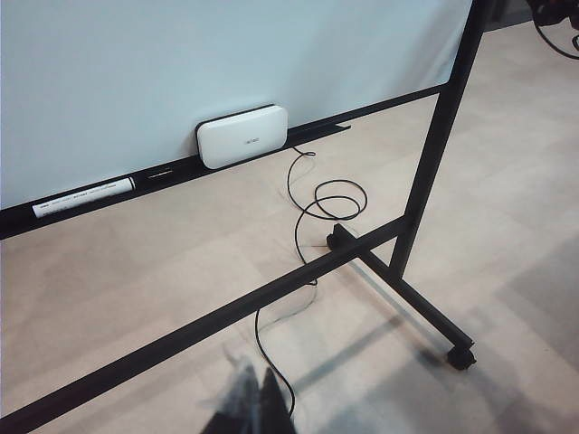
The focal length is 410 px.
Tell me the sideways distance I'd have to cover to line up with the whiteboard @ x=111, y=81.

left: 19.0 centimeters

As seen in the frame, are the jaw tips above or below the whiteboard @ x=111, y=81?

below

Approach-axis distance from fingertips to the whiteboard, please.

about 38.4 centimeters

